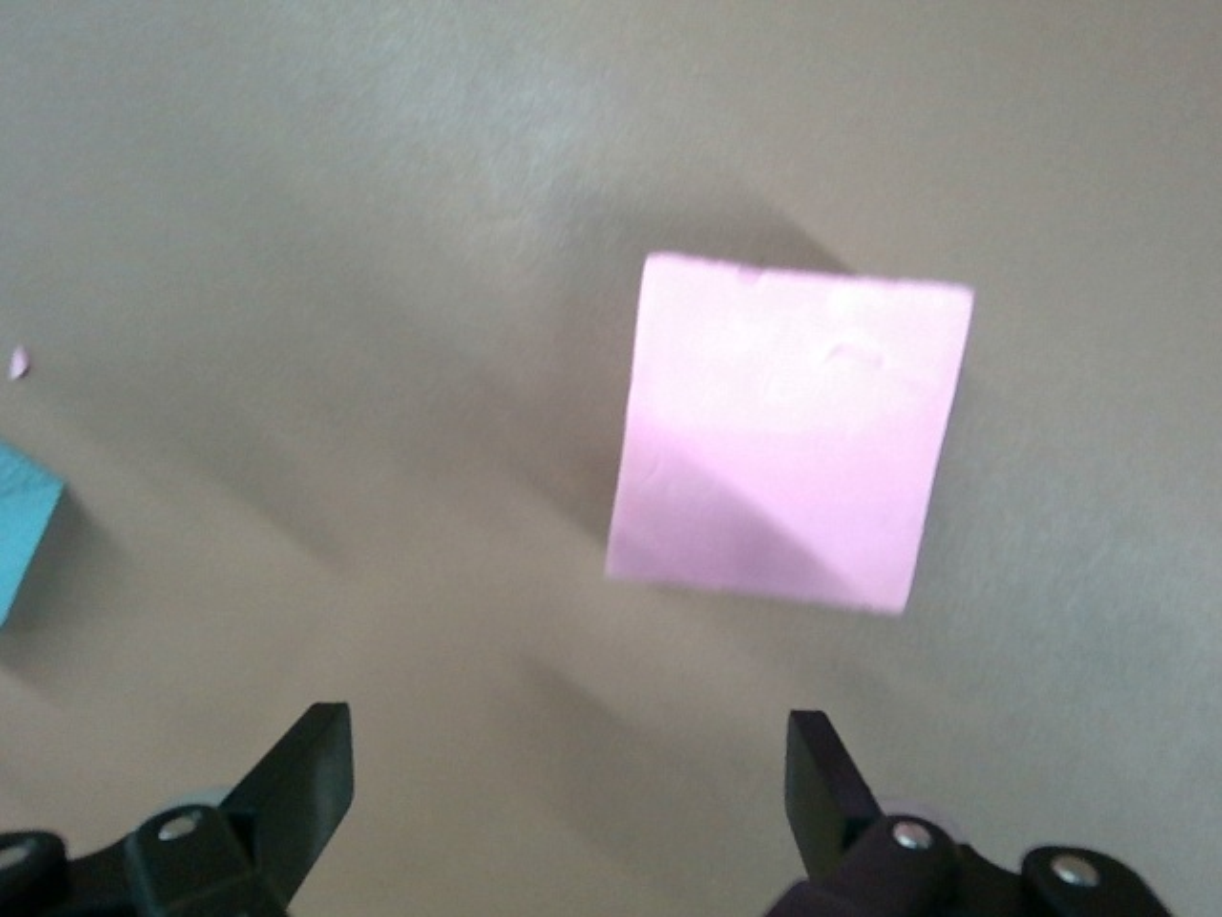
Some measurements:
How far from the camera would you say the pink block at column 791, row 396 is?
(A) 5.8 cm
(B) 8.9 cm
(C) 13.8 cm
(C)
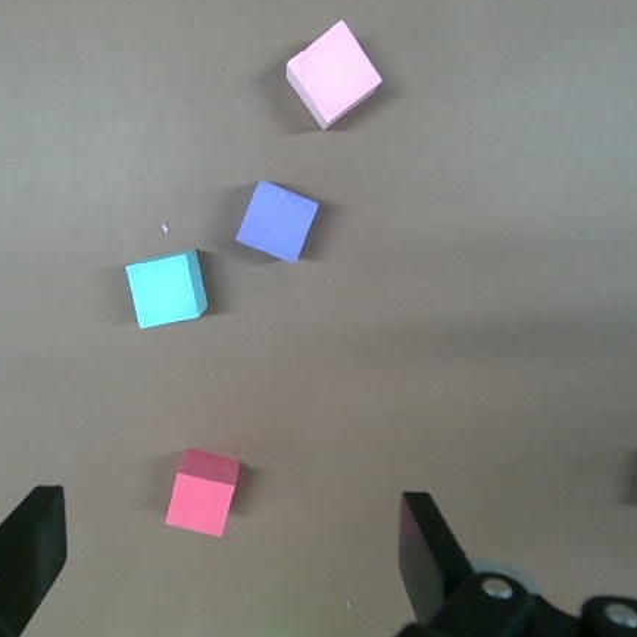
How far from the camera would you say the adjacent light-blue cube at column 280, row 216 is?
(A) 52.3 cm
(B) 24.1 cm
(A)
